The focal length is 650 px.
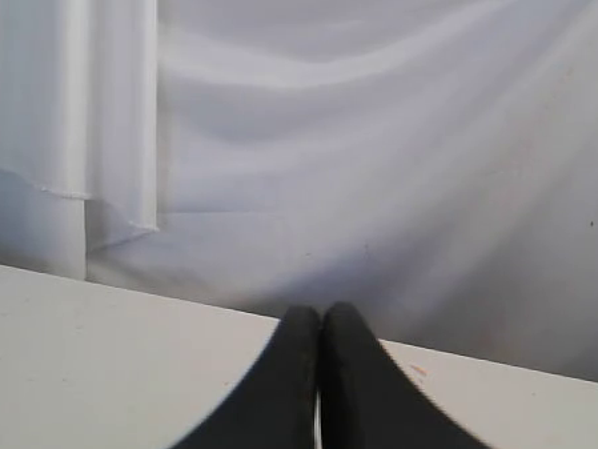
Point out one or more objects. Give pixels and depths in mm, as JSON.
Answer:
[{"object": "white curtain", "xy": [425, 112], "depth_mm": 801}]

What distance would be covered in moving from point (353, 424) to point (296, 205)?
78.0 centimetres

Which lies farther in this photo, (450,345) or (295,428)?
(450,345)

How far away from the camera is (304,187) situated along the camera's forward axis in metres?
0.848

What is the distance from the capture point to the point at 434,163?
2.687ft

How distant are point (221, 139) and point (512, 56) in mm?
373

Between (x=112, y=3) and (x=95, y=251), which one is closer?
(x=112, y=3)

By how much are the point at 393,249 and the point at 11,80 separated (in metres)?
0.518

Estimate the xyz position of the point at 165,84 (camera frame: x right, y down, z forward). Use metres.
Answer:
(-0.169, -0.178, 0.835)

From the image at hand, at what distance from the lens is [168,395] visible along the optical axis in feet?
1.820

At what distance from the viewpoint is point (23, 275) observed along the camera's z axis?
739mm

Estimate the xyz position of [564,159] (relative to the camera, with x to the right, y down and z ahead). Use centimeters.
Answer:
(32.8, -8.1, 80.5)

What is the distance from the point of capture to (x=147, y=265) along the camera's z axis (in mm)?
911

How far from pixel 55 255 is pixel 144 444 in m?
0.437

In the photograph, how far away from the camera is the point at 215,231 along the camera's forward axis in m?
0.882

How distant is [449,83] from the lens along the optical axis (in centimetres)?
78.7

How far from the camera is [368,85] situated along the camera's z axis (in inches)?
31.44
